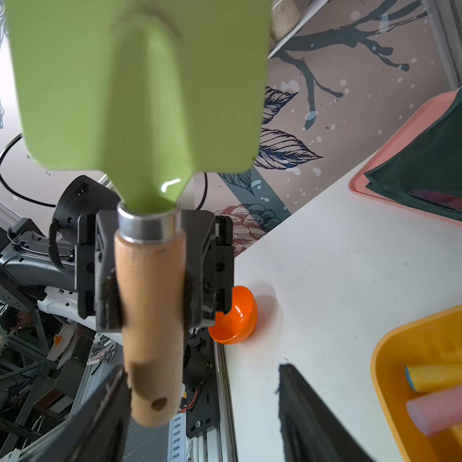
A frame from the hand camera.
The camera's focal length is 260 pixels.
**Checking alignment with the wooden handle at (159, 380): does the arm go left or right?**
left

